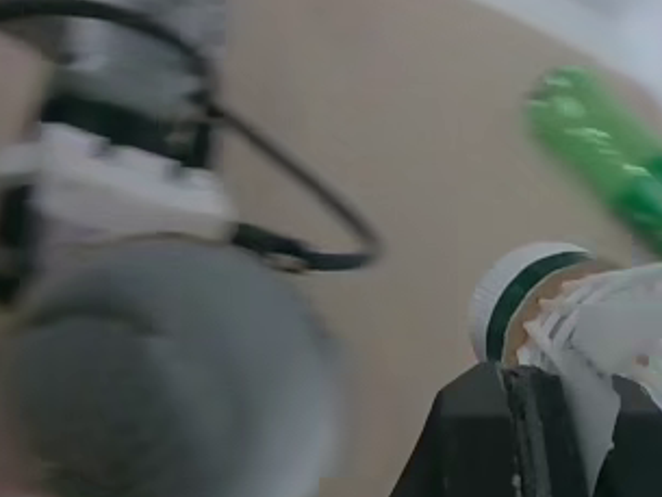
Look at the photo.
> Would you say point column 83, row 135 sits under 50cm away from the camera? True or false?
true
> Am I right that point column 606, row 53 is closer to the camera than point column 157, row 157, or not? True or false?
false
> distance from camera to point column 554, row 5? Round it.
Point column 554, row 5 is at a depth of 88cm.
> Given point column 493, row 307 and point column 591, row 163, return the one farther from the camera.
In terms of distance to the camera, between point column 493, row 307 and point column 591, row 163 the larger belongs to point column 591, row 163.
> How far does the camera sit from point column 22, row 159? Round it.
The estimated depth of point column 22, row 159 from the camera is 29cm.
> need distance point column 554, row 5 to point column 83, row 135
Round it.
The real-world distance between point column 554, row 5 and point column 83, row 135 is approximately 71cm.
